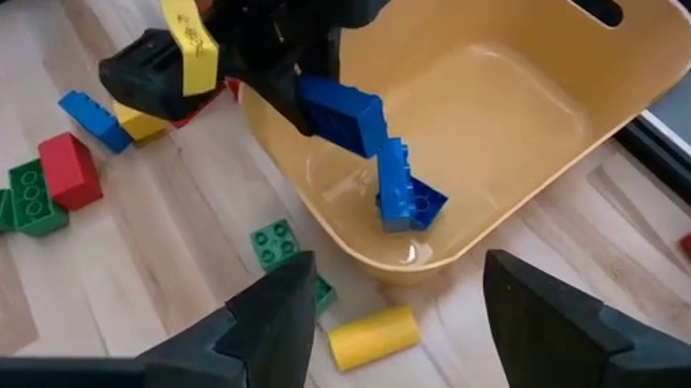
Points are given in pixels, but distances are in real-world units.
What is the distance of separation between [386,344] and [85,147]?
0.328 metres

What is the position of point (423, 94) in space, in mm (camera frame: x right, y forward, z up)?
(73, 410, 93)

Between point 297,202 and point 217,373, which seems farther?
point 297,202

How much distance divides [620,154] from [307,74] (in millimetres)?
280

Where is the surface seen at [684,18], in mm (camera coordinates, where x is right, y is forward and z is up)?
(224, 282, 116)

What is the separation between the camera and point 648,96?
29.4 cm

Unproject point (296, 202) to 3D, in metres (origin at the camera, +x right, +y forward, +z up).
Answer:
(-0.042, 0.378, -0.008)

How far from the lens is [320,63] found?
26.7 centimetres

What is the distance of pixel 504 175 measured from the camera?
368mm

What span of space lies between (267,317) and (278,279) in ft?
0.053

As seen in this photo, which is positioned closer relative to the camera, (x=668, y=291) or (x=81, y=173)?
(x=668, y=291)

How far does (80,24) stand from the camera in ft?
1.625

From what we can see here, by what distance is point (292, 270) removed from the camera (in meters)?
0.092

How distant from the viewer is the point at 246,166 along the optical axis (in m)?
0.398

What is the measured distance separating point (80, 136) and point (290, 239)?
0.810ft

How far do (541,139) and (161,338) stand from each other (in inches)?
13.95

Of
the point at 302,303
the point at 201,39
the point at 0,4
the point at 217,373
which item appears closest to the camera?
the point at 217,373

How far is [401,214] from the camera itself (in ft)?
1.008

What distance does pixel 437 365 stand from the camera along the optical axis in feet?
1.028

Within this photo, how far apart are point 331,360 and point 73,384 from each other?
30.6 centimetres

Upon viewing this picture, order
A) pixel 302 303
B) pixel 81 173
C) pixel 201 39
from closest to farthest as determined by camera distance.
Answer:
pixel 302 303 → pixel 201 39 → pixel 81 173

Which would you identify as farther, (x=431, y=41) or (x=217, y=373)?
(x=431, y=41)

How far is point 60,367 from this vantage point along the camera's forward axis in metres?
0.036
